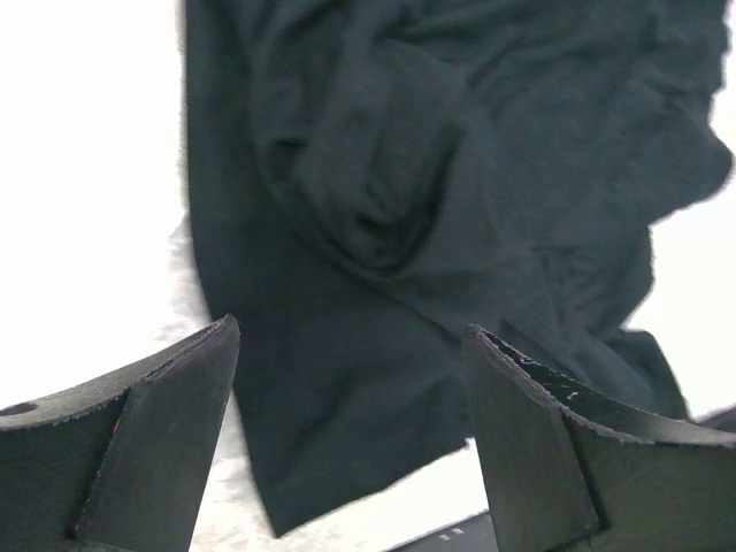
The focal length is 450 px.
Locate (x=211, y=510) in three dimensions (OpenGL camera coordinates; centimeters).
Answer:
(-8.2, -12.2, -23.7)

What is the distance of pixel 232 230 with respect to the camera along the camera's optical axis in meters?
0.216

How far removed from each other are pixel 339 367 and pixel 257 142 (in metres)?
0.126

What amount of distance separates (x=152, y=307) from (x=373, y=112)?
13.7 centimetres

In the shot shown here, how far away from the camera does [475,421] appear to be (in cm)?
13.1

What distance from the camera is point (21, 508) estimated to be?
0.061 m

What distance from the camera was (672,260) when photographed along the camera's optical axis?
0.362m

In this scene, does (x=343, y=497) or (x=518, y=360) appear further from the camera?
(x=343, y=497)

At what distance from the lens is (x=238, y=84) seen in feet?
0.678

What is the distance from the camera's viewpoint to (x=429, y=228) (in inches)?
8.61

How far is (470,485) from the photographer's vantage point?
0.311 metres

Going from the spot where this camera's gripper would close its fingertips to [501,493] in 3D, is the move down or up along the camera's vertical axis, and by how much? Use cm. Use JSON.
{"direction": "down", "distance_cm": 3.3}

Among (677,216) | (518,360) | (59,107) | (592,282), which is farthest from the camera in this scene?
(677,216)

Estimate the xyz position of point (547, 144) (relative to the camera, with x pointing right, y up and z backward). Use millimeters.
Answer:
(117, 87, -288)

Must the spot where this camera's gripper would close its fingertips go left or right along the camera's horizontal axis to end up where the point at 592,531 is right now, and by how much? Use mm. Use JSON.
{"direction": "right", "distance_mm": 40}

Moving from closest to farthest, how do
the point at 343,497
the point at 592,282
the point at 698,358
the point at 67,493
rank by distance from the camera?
the point at 67,493
the point at 343,497
the point at 592,282
the point at 698,358

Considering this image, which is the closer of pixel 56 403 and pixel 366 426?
pixel 56 403

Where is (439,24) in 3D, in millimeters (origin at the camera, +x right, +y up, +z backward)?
(39, 136, -239)

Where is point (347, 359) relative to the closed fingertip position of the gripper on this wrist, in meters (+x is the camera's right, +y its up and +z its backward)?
(-0.004, -0.027, -0.102)

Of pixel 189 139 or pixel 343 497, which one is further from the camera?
pixel 343 497

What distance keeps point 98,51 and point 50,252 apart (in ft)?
0.283

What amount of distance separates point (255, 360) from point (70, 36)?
162 mm

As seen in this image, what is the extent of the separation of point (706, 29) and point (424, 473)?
0.383 metres

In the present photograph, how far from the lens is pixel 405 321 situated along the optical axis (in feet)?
0.830

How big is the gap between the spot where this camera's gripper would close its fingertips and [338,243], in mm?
81

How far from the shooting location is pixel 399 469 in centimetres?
26.7
